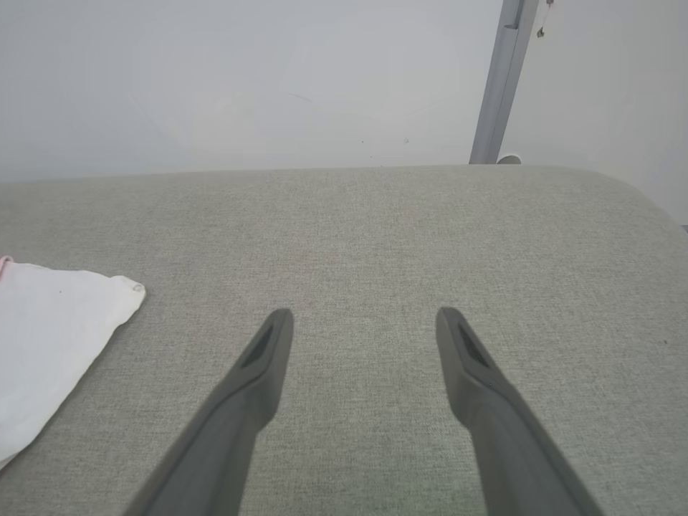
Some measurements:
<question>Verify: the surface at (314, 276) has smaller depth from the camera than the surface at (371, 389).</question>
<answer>No.</answer>
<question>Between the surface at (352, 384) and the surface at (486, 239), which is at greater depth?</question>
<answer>The surface at (486, 239).</answer>
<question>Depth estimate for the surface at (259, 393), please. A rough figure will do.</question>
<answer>Approx. 8 cm.</answer>
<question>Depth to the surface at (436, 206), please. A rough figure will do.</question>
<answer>Approx. 32 cm.</answer>
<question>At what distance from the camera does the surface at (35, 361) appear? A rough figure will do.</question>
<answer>Approx. 21 cm.</answer>
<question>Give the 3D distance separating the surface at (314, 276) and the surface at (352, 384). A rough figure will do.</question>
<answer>Approx. 8 cm.</answer>
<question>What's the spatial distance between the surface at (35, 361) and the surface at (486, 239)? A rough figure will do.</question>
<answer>Approx. 32 cm.</answer>
